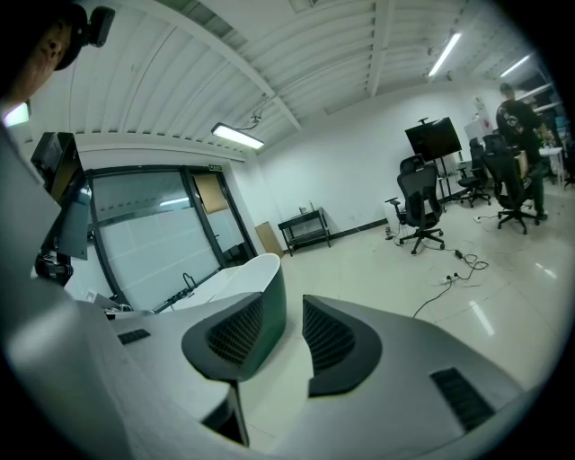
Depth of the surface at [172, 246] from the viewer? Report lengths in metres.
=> about 1.678m
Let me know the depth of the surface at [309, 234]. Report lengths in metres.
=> about 3.040m
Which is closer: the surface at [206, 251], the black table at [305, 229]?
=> the surface at [206, 251]
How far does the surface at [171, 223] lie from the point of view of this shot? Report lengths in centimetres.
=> about 175.1cm
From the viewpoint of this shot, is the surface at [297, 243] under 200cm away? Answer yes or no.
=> no
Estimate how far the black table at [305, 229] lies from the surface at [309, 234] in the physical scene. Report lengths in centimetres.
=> about 26.6cm
